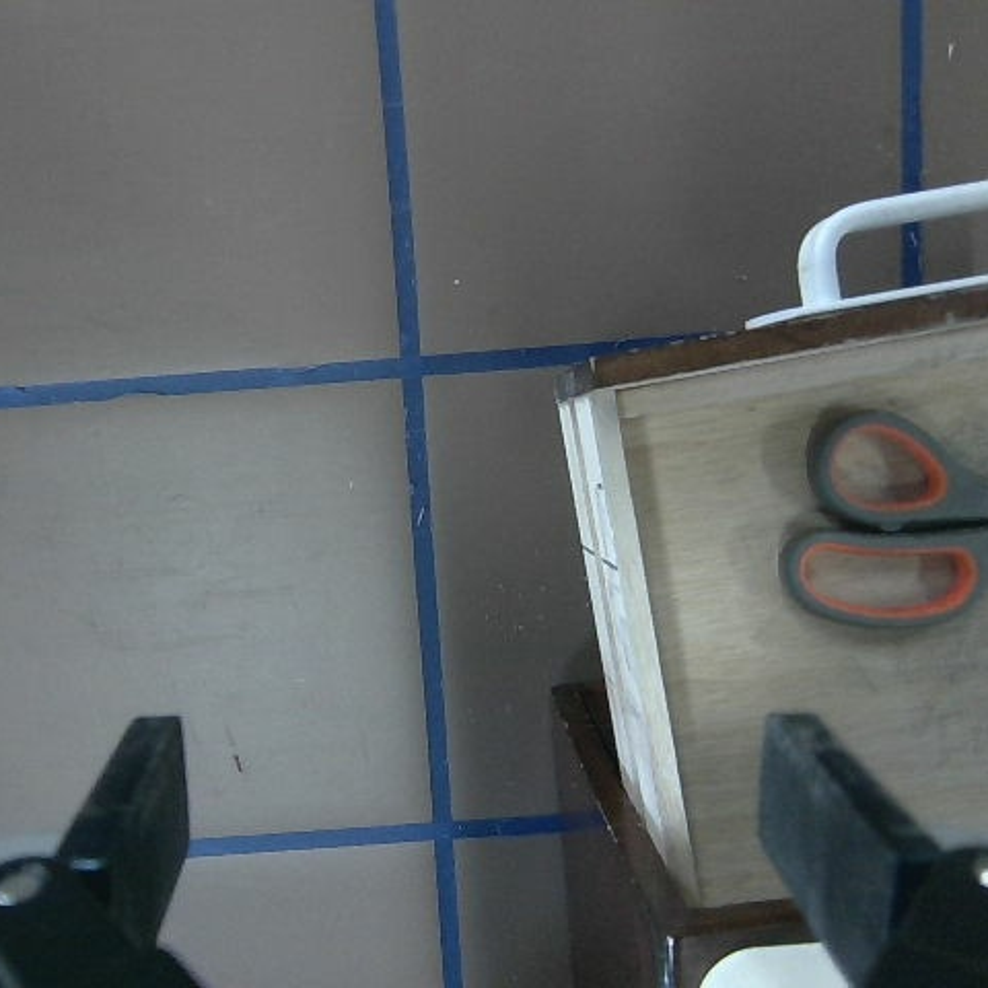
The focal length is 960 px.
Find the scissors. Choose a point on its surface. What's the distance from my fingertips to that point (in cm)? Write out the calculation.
Where the fingertips would meet: pixel (472, 725), depth ≈ 15.9 cm
Scissors: pixel (951, 525), depth ≈ 34.8 cm
Forward = object depth − fingertip depth = 34.8 − 15.9 = 18.9 cm
Right of the fingertips ≈ 18.7 cm
Down from the fingertips ≈ -2.6 cm
Total distance = √(forward² + right² + down²) = √(18.9² + 18.7² + (-2.6)²) = 26.7 cm
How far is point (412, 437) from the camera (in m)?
0.469
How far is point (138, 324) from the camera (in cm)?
46.2
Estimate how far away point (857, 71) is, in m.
0.444
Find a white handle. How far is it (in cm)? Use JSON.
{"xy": [820, 278], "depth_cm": 30.9}
